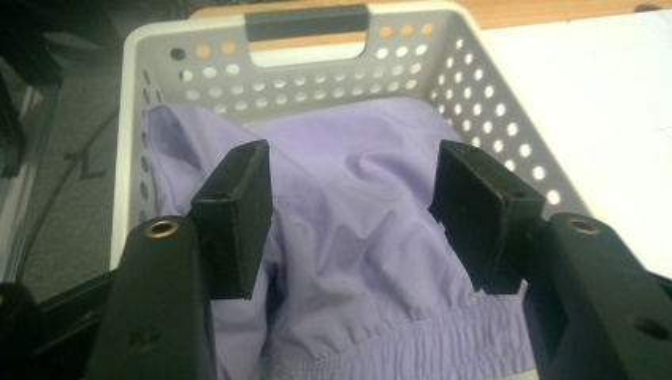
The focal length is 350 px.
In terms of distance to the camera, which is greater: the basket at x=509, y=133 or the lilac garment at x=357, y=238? The basket.
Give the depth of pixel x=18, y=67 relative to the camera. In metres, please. 1.053 m.
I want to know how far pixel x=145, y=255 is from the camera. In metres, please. 0.066 m.
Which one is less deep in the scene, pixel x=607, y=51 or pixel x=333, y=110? Pixel x=333, y=110.
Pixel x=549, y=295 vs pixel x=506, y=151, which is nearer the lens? Pixel x=549, y=295.
